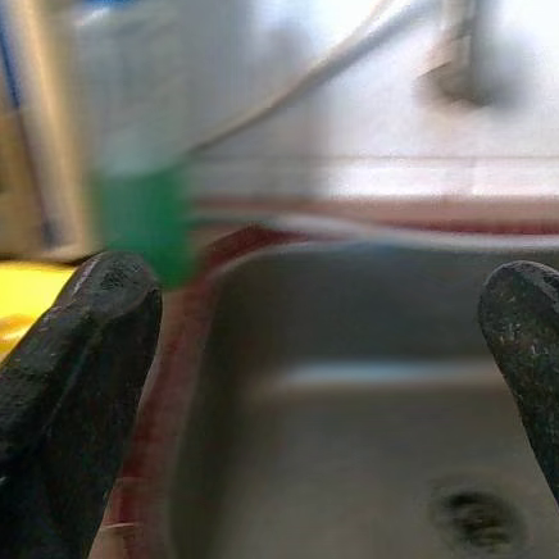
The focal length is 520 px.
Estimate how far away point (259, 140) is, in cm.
48.2
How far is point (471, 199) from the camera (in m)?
0.504
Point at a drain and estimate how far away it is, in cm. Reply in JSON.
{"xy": [476, 521], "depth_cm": 36.9}
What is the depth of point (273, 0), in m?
0.436
